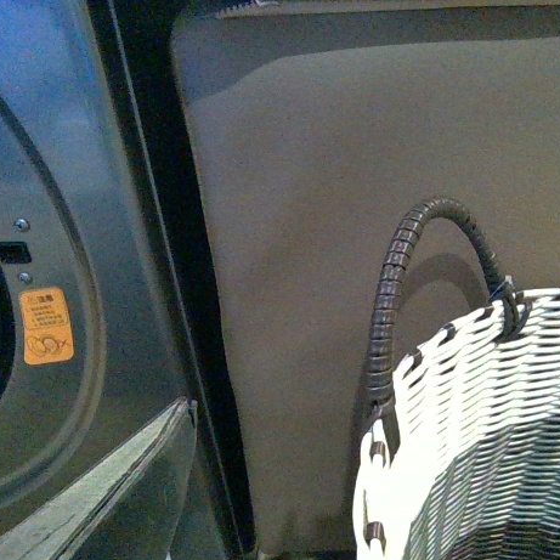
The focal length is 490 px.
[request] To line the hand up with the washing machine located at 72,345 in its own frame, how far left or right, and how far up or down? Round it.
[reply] Move the gripper 19 centimetres to the left and 12 centimetres down.
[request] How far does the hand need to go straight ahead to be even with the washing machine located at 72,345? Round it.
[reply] Estimated 19 centimetres.
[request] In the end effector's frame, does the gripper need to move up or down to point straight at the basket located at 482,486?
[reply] In the gripper frame, pointing straight at the basket located at 482,486 requires the gripper to move down.
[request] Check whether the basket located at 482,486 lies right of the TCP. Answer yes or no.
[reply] Yes
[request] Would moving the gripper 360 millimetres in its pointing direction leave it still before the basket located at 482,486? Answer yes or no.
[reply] No
